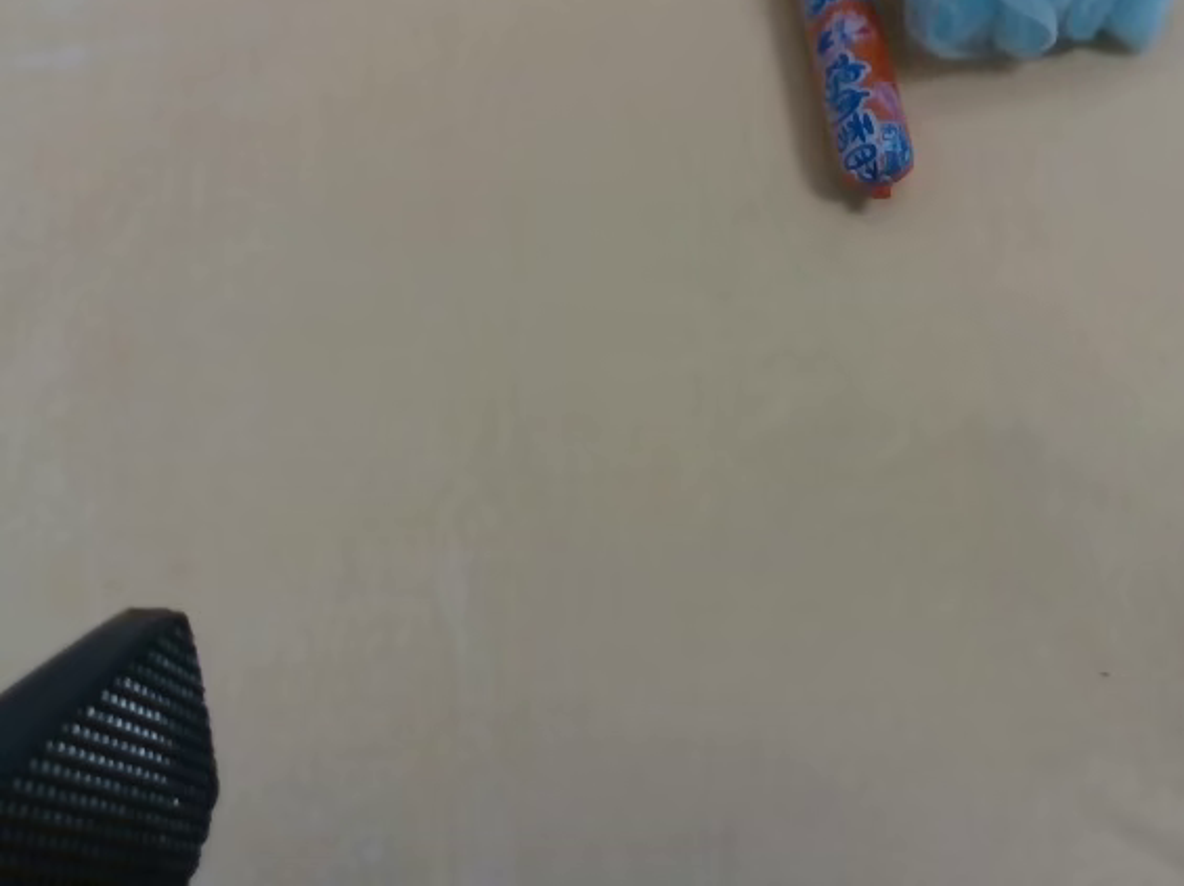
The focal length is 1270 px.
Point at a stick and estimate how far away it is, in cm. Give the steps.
Position in the image: (849, 38)
Edge pixels: (812, 47), (882, 30)
Span in the image = √((882 - 812)² + (47 - 30)²) = 72 px
Actual span ≈ 2.6 cm
Depth = focal length · actual span / span in the image = 1270 · 2.6 / 72 = 45.9 cm
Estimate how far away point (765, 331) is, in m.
0.444
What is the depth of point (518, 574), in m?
0.402
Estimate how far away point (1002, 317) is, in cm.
43.7
